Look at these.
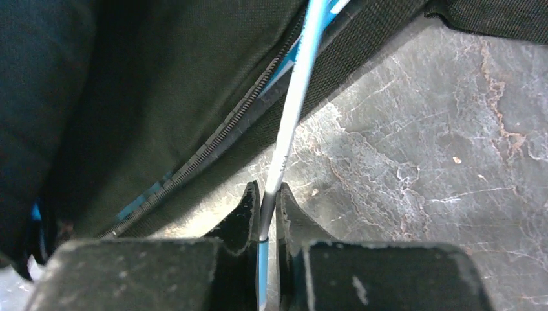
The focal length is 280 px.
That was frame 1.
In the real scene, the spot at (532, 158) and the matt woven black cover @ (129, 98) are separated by 247 mm, point to point.
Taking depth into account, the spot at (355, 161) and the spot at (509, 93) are 72 mm apart.
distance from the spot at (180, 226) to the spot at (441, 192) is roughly 193 mm
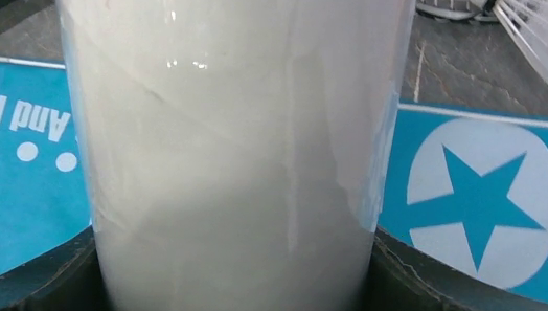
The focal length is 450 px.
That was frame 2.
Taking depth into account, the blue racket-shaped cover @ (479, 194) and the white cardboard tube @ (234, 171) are 252 mm apart.
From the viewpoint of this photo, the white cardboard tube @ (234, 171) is 68 mm away.
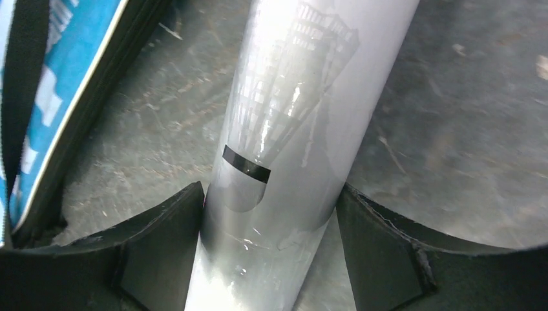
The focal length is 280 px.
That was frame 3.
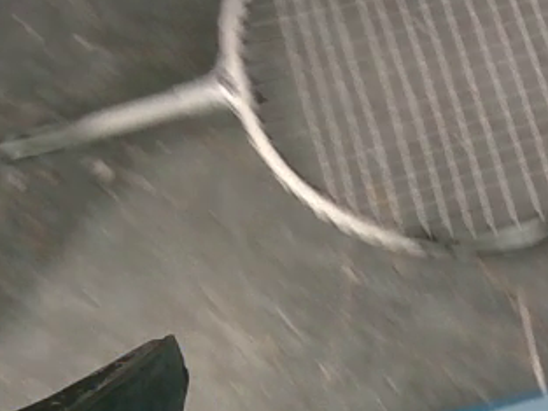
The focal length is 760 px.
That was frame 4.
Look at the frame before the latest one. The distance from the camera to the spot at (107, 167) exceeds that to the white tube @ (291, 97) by 151 mm.
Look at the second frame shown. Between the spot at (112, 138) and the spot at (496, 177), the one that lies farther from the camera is the spot at (496, 177).
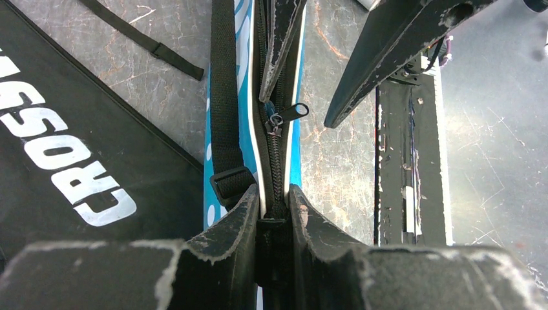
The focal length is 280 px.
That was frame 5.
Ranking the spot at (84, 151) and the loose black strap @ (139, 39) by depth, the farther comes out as the loose black strap @ (139, 39).
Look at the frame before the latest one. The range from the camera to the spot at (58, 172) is 381 mm.
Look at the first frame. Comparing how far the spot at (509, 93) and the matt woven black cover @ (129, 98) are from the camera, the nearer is the spot at (509, 93).
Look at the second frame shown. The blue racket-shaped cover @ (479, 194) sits 283 mm from the camera.
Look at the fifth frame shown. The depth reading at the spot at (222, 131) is 166 mm.
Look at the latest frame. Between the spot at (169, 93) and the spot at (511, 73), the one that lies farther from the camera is the spot at (511, 73).
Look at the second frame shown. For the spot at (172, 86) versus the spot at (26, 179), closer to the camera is the spot at (172, 86).
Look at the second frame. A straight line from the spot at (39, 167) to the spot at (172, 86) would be 229 mm long.
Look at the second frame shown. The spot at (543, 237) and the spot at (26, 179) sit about 308 mm from each other.
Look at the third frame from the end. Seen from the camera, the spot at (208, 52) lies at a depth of 186 mm.
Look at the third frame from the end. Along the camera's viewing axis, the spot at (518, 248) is 133 mm out.
